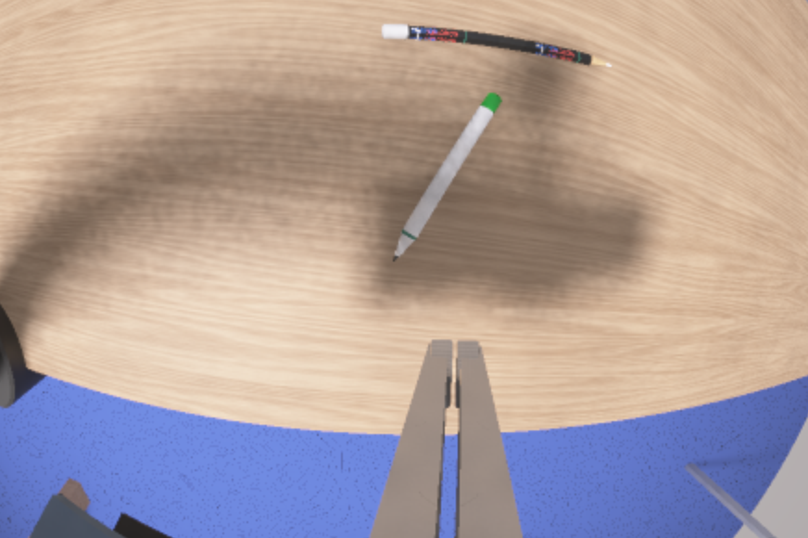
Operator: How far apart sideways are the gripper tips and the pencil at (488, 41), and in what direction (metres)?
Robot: Right by 0.013 m.
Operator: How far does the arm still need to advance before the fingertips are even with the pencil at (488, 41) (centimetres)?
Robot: Roughly 11.3 cm.
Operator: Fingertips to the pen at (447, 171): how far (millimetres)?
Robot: Roughly 93 mm.
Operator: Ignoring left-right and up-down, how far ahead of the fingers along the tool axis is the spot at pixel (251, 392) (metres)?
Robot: Roughly 0.037 m.
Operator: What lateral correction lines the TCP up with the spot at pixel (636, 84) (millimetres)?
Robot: Right by 108 mm.
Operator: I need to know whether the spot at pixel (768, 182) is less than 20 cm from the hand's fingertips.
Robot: No.
